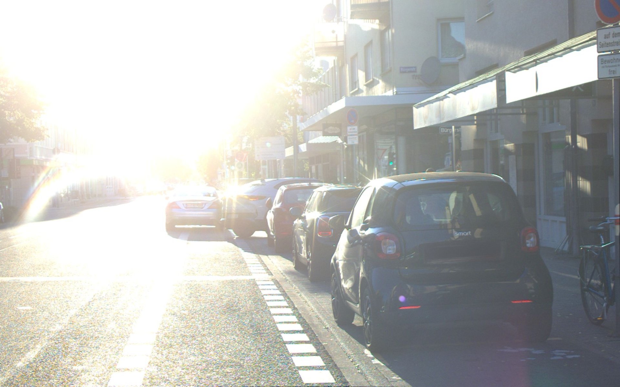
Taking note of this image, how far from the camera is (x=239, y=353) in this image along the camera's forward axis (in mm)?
9873

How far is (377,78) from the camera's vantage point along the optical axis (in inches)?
1670

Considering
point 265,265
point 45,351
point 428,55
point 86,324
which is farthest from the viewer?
point 428,55

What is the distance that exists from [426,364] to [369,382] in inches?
30.7

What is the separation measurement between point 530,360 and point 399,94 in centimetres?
2820

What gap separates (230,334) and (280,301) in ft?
10.1

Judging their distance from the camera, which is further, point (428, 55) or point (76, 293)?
point (428, 55)

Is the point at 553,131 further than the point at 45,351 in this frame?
Yes

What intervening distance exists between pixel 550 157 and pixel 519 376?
43.4 ft

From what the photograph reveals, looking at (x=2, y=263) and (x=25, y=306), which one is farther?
(x=2, y=263)

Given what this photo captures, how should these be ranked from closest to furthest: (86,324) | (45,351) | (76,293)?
(45,351)
(86,324)
(76,293)

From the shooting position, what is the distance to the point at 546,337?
971 cm

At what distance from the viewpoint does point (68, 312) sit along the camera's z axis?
12.8 metres

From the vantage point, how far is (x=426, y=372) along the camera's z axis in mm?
8888

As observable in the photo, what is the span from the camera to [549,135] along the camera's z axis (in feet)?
69.6

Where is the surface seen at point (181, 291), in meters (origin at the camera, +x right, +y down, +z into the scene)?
(-1.76, 1.40, 15.35)

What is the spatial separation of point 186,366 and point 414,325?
77.2 inches

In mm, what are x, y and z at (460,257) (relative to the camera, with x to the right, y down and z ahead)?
(1320, 584, 9539)

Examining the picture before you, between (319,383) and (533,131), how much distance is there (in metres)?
13.7

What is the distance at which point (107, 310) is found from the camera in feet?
42.9

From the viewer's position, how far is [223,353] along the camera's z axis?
392 inches

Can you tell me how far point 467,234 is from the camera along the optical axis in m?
9.47

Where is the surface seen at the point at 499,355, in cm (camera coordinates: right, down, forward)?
(165, 142, 953)
